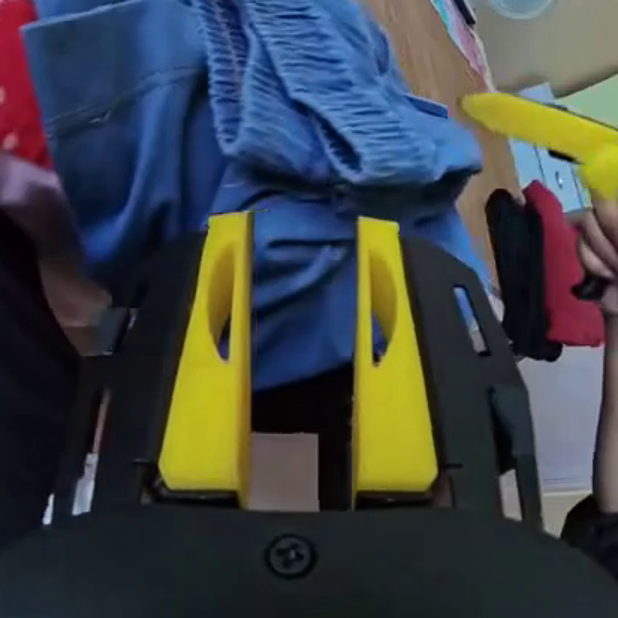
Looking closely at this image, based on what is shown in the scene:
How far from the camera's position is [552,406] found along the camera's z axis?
2098 millimetres

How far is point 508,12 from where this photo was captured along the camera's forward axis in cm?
123.7

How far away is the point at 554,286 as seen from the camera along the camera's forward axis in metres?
0.758

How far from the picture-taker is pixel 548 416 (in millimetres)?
2107

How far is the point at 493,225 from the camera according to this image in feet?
2.694

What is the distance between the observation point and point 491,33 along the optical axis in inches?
67.40
